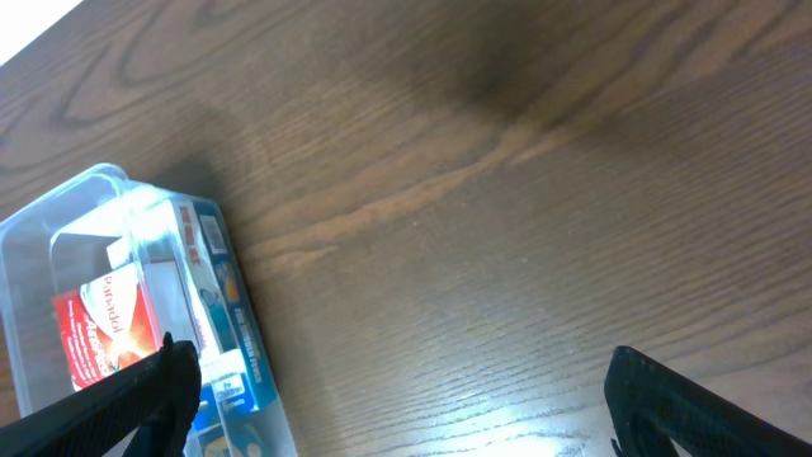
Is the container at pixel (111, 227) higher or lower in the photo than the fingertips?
In the photo, the container at pixel (111, 227) appears higher than the fingertips.
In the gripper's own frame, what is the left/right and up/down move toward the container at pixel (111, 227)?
The gripper should go 23.5 cm to the left and 6.6 cm down.
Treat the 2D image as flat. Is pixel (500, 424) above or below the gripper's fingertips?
In the 2D image, pixel (500, 424) is below the gripper's fingertips.
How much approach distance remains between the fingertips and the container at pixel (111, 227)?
The container at pixel (111, 227): 22.4 cm.
